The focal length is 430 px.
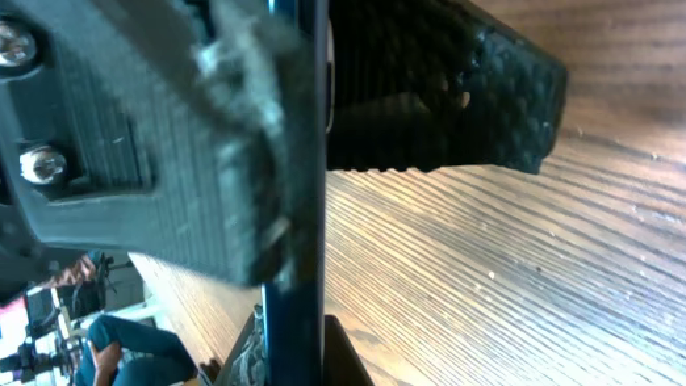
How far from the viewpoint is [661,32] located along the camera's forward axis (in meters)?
0.14

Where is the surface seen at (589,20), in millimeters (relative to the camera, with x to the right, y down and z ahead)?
(87, -62, 156)

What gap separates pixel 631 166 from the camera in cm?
15.4

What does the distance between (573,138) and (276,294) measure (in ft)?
0.48

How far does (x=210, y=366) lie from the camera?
0.50 m

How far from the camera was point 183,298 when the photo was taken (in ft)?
1.83

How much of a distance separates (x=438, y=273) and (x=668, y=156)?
0.366ft

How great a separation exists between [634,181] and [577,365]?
0.08m

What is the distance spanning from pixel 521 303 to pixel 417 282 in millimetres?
57

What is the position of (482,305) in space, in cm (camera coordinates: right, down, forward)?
(6.6, 5.3, 20.8)

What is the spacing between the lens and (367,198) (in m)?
0.26

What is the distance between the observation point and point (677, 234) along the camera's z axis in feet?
0.49

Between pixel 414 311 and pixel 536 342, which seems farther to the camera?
pixel 414 311

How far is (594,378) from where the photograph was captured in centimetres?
17.6

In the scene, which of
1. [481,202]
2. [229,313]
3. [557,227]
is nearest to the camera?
[557,227]

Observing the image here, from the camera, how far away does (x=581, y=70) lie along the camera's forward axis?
6.31 inches

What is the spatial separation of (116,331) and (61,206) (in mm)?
2129

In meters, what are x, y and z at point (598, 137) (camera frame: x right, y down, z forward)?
(0.092, -0.020, 0.160)

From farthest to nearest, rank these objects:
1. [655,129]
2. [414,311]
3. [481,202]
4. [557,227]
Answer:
[414,311] → [481,202] → [557,227] → [655,129]

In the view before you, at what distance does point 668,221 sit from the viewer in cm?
15.0

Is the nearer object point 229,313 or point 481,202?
point 481,202

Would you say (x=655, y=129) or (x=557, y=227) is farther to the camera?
(x=557, y=227)

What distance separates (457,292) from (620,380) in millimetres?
71
